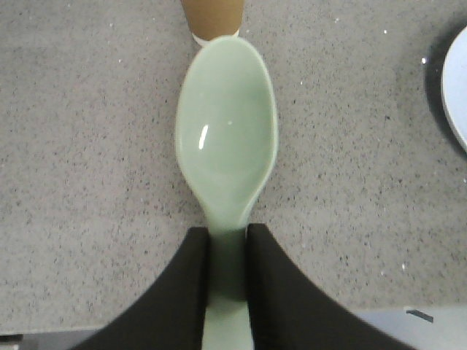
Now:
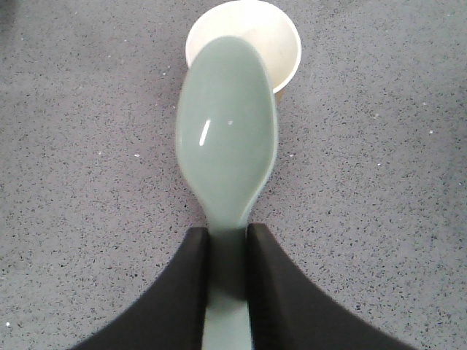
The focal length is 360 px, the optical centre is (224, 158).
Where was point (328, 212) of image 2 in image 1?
[293, 100]
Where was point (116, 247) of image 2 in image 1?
[104, 135]
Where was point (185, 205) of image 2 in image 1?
[166, 100]
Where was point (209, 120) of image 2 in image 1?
moved
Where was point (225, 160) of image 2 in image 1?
moved
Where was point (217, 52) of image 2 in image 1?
moved
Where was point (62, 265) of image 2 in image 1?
[56, 152]
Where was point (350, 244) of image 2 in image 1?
[312, 125]
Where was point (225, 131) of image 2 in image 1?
moved
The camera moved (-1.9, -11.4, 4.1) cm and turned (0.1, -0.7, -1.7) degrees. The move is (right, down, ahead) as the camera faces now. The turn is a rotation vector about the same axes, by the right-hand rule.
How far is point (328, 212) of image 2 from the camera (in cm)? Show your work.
Match in image 1: (293, 100)
Lens distortion: small
Without the rotation = (293, 100) rotated by (-0.1, 0.7, 1.7) degrees = (299, 103)
Shift in y = 103 − 212 = -109 px
Pixels from centre = 103 − 158 = -55 px
Depth = (focal length × move down − pixels from centre × move ahead) ÷ shift = (360 × (-11.4) − (-55) × 4.1) ÷ (-109) = (-4104 − (-225.5)) ÷ (-109) = -3878.5 ÷ (-109) = 35.6 cm
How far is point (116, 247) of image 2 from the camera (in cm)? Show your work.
Match in image 1: (104, 135)
Lens distortion: small
Without the rotation = (104, 135) rotated by (-0.1, 0.7, 1.7) degrees = (110, 132)
Shift in y = 132 − 247 = -115 px
Pixels from centre = 132 − 158 = -26 px
Depth = (focal length × move down − pixels from centre × move ahead) ÷ shift = (360 × (-11.4) − (-26) × 4.1) ÷ (-115) = (-4104 − (-106.6)) ÷ (-115) = -3997.4 ÷ (-115) = 34.8 cm
